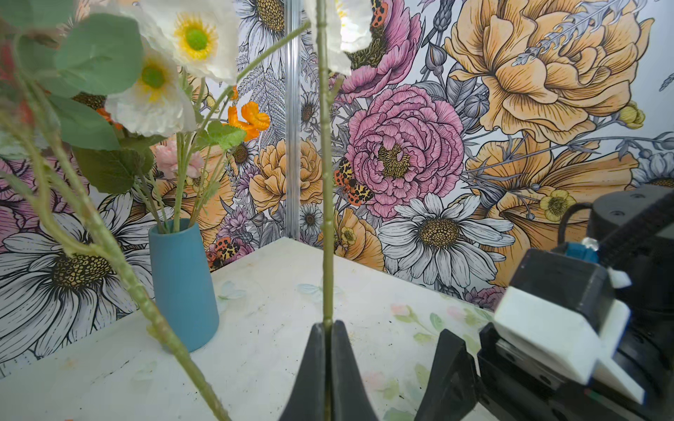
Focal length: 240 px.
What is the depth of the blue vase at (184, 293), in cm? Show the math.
Real span ≈ 21.0 cm
Edges: (170, 233), (197, 348)
Span in the image = sqrt((197 - 170)^2 + (348 - 233)^2) = 118 px
Depth = focal length * real span / span in the image = 240 * 21.0 / 118 = 42.7 cm
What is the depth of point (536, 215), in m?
0.54
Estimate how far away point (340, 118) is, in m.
0.76
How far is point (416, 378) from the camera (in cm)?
40.1
